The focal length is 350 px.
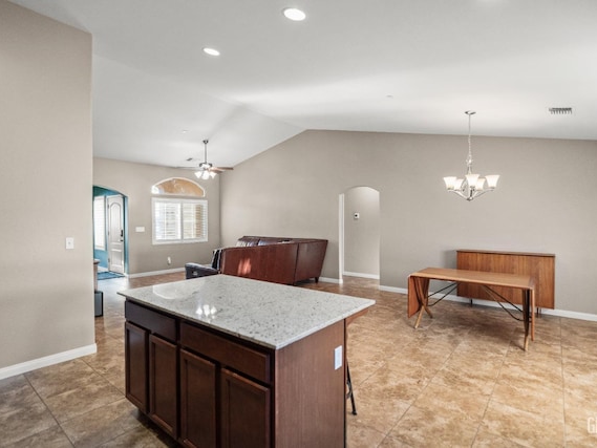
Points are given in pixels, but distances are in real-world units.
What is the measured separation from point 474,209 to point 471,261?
0.85 meters

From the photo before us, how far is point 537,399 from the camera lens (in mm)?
2659

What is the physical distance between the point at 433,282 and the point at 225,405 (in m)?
4.98

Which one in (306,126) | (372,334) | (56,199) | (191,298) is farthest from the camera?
(306,126)

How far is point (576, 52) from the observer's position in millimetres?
2291

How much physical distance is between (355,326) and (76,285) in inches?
124

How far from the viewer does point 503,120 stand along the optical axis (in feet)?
13.7

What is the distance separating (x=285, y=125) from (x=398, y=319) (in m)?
4.23

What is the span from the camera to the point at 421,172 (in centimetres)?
596

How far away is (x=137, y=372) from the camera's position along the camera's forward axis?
2.24 metres

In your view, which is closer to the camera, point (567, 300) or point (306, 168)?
point (567, 300)

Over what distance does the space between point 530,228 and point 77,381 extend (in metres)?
5.77

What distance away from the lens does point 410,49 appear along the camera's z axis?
2603 millimetres

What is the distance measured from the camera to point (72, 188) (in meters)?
3.30

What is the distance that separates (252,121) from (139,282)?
13.1 feet

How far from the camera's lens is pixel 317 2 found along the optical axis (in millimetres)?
2199

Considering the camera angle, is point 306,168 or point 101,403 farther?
point 306,168

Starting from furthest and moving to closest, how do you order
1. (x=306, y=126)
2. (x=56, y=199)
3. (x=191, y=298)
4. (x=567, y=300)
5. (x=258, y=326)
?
(x=306, y=126) → (x=567, y=300) → (x=56, y=199) → (x=191, y=298) → (x=258, y=326)

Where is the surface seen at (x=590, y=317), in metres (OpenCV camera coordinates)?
(3.89, 1.25, 4.68)

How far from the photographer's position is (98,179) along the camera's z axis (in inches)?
281

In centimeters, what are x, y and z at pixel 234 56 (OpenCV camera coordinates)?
(-63, -164, 337)

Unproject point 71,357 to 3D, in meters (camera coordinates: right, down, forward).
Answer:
(-2.18, 1.28, 3.29)

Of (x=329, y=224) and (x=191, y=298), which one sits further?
(x=329, y=224)
